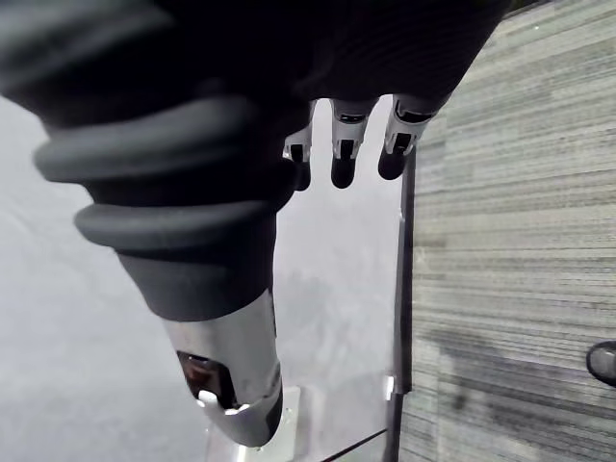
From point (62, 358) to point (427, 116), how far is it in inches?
10.67

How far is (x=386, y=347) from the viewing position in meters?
0.586

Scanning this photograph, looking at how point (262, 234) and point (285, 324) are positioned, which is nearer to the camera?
point (262, 234)

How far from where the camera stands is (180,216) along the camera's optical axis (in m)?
0.051

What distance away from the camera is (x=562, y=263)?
1.714 ft

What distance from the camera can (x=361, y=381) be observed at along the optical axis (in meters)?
0.501

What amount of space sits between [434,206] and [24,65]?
76.1cm

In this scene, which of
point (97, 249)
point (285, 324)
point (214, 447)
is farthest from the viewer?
point (285, 324)

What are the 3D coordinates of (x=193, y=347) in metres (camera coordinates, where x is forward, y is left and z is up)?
(0.066, 0.024, -0.024)

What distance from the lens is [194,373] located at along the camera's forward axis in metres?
0.068

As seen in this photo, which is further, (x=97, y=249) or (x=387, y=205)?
(x=387, y=205)

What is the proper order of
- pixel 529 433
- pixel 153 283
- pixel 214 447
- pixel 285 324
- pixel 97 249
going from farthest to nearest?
pixel 529 433, pixel 285 324, pixel 214 447, pixel 97 249, pixel 153 283

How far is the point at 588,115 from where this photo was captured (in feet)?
1.789

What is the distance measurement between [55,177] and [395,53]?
78 mm

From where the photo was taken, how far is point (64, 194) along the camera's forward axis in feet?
0.703

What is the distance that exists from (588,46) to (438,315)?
2.065ft

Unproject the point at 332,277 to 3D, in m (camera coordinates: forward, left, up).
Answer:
(0.467, -0.053, -0.058)

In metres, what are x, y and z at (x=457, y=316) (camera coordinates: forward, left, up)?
(0.616, -0.335, -0.158)

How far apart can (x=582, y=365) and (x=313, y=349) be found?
45.7 centimetres

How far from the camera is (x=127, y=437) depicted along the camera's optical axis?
227 millimetres

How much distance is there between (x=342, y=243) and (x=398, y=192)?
0.317m

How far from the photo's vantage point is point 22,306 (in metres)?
0.189

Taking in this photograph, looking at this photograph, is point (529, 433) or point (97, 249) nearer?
point (97, 249)
